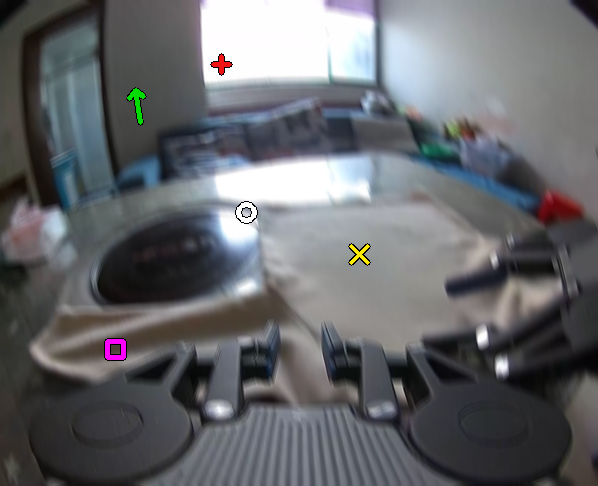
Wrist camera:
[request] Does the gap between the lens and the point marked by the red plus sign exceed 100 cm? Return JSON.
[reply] {"answer": true}
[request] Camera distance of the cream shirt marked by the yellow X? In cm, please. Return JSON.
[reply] {"answer_cm": 28.5}
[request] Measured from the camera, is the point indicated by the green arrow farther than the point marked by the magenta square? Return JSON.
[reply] {"answer": true}
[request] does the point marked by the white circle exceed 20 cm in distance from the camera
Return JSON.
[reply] {"answer": true}
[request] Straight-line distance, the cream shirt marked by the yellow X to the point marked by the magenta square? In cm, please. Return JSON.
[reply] {"answer_cm": 24.9}
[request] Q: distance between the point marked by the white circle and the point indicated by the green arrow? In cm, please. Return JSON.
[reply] {"answer_cm": 194.2}
